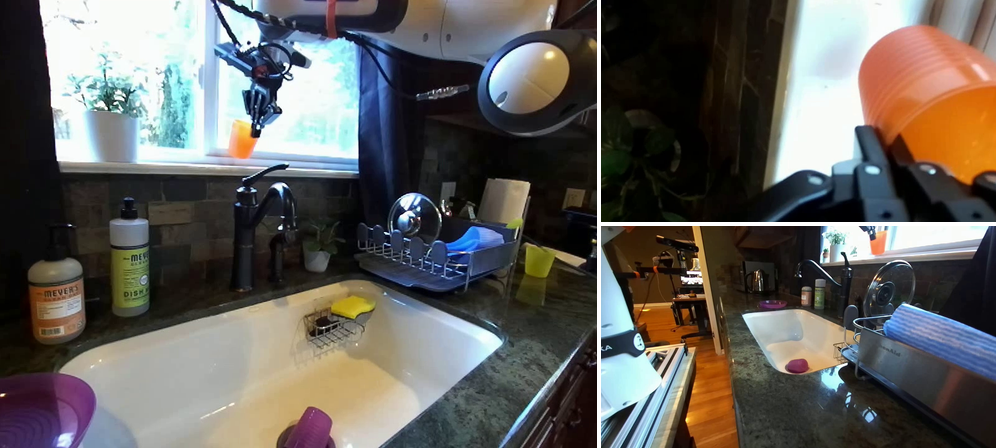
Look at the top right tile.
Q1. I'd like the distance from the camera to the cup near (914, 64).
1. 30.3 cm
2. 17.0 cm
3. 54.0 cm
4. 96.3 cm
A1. 2.

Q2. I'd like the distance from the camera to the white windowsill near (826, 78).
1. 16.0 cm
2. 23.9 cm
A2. 2.

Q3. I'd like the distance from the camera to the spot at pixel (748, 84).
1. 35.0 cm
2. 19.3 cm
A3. 1.

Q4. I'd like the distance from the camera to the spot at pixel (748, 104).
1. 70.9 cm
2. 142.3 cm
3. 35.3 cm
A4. 3.

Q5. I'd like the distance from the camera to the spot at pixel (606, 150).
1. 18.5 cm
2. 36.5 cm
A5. 2.

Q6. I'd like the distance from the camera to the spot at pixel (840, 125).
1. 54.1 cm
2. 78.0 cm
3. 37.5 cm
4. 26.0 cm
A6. 4.

